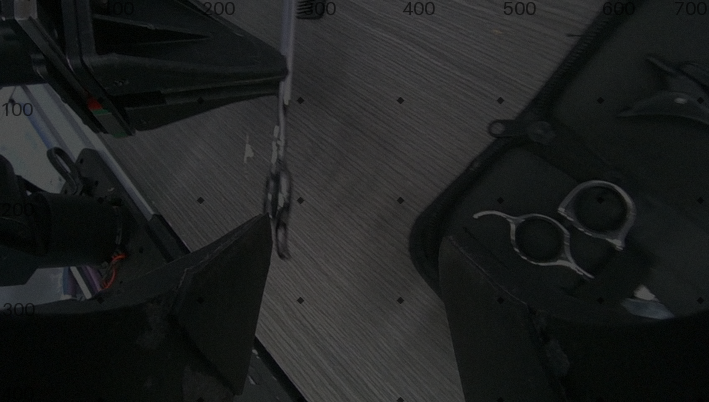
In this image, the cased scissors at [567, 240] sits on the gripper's right.
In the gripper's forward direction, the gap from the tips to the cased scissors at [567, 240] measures 1.3 cm.
